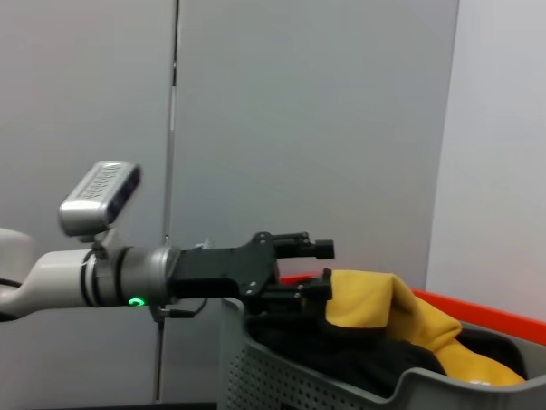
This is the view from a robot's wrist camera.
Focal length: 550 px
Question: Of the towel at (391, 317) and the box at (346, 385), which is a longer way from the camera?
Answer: The towel.

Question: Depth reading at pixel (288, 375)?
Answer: About 52.6 cm.

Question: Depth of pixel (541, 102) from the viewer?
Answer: About 70.0 cm.

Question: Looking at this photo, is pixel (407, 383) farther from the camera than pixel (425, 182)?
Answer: Nope.

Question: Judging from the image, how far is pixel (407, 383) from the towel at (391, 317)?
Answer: About 13.2 cm.

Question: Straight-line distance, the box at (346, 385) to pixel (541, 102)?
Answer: About 45.9 cm.

